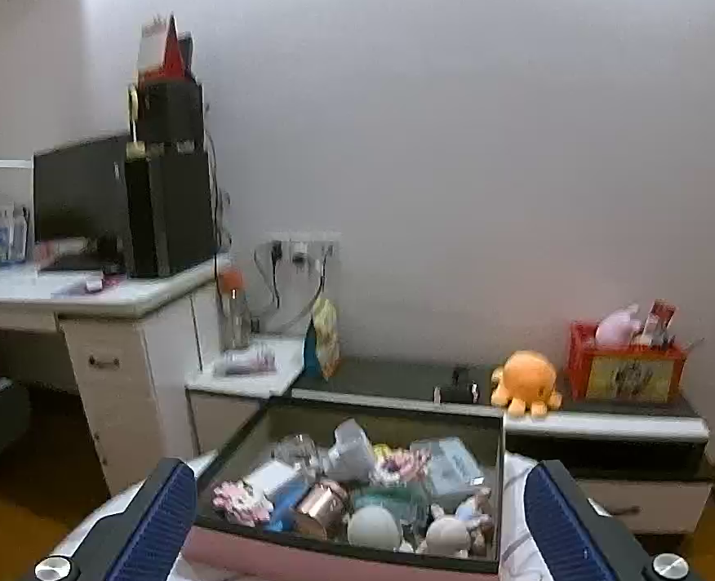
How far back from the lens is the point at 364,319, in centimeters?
I'd say 161.3 cm.
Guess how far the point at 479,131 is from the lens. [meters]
1.385 m or so.
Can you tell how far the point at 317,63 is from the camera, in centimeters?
Looks like 144.4 cm.
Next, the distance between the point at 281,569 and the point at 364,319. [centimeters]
Best guess: 125.8 cm.
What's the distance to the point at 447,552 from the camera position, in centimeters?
The point at 447,552 sits about 36.9 cm away.
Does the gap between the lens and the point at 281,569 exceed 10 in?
yes
